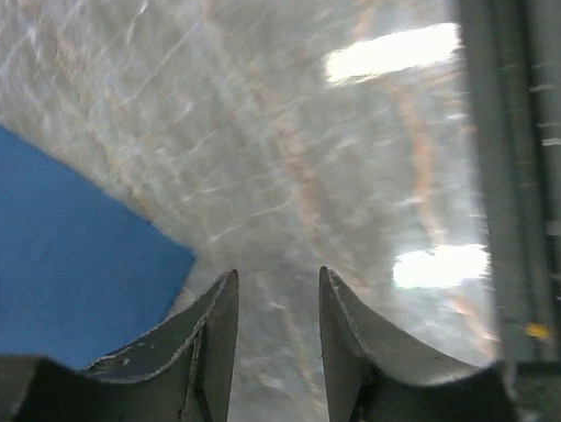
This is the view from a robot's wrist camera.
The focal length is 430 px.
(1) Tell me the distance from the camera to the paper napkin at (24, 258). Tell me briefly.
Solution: I'd say 18 cm.
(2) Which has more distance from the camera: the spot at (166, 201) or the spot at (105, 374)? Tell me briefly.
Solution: The spot at (166, 201) lies farther out.
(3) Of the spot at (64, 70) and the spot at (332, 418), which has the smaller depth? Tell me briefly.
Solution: The spot at (332, 418) is the nearer one.
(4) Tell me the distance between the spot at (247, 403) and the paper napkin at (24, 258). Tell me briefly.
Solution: roughly 11 cm
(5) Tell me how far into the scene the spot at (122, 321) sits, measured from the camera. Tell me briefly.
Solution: It's 17 cm away.
